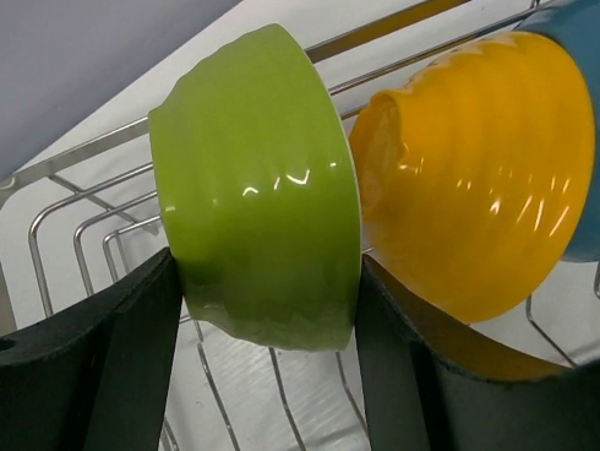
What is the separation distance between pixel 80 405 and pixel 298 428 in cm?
23.2

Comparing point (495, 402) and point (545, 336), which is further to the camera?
point (545, 336)

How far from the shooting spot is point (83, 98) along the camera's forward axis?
32.5 cm

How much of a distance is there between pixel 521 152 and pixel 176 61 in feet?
0.792

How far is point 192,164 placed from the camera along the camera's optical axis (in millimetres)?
127

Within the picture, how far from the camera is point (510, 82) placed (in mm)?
164

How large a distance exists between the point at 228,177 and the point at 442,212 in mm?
83

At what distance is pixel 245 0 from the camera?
319 mm

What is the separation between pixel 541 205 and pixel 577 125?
0.092 feet

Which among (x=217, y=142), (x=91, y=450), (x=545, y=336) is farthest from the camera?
(x=545, y=336)

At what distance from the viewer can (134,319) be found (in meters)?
0.100

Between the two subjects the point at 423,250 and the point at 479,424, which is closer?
the point at 479,424

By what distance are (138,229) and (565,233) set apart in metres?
0.245

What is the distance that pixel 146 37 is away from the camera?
313mm

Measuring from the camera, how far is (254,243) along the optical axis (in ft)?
0.410

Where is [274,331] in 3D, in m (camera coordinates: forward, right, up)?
(0.145, -0.008, -0.032)

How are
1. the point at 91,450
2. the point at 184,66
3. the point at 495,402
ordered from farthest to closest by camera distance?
the point at 184,66 → the point at 91,450 → the point at 495,402

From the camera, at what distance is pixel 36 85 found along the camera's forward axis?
29.1 cm

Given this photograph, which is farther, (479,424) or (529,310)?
(529,310)

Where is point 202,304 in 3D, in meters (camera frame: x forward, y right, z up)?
(0.141, -0.029, -0.023)

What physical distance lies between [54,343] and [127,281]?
0.038 metres

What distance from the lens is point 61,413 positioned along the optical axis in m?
0.070

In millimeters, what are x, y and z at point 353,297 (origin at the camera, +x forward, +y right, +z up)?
(137, 15, -20)
